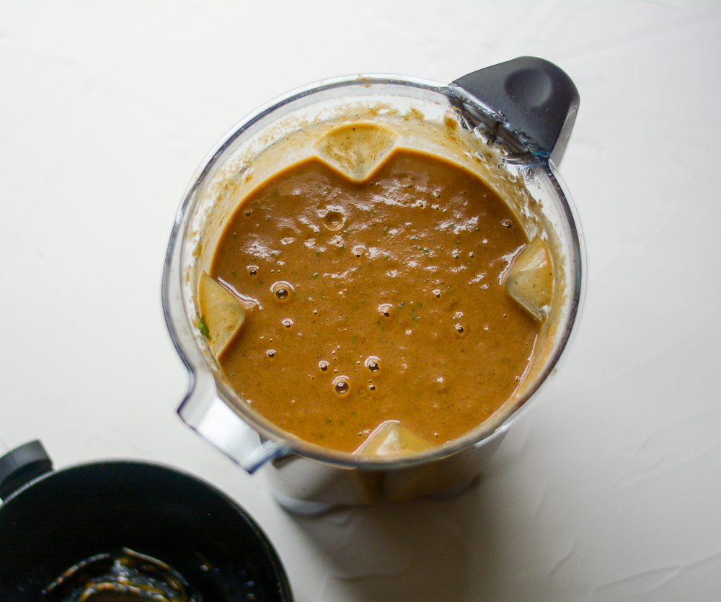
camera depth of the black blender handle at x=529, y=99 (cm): 33.7
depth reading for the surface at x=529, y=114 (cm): 33.6
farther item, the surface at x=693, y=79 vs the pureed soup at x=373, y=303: surface at x=693, y=79
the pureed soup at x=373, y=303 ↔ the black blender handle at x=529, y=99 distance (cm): 9.6
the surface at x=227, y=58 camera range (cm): 47.0
